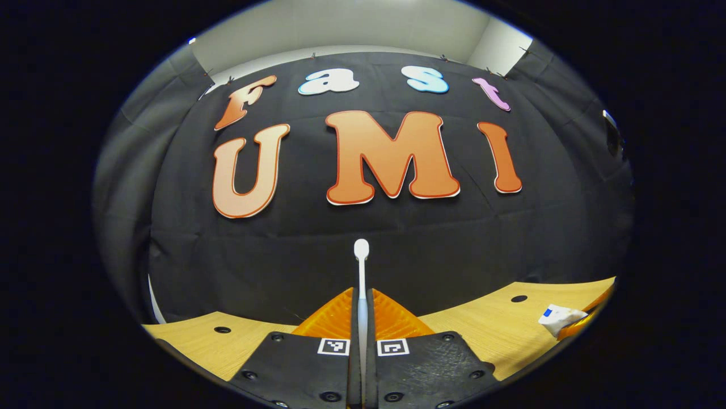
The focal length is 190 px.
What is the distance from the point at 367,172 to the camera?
1.572 ft

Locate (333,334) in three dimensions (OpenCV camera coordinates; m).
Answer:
(-0.016, 0.076, 0.075)

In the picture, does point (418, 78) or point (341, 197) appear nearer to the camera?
point (341, 197)

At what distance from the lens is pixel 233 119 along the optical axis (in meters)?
0.508

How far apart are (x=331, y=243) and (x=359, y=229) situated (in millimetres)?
84

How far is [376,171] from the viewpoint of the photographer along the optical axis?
0.476 metres

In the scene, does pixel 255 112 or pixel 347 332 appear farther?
pixel 255 112

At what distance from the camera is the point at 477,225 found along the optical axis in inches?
19.47

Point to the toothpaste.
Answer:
[559, 317]

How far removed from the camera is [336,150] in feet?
1.616

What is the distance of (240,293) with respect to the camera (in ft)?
1.350

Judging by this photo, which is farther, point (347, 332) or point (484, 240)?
point (484, 240)

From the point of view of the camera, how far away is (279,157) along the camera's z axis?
48.5 centimetres

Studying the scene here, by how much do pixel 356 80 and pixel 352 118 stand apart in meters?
0.283

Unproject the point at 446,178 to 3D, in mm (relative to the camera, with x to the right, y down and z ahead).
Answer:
(248, -107, 489)

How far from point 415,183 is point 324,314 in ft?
1.475

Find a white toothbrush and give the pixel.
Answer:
[361, 258]

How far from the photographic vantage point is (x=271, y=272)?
1.427 ft

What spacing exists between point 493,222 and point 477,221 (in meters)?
0.069
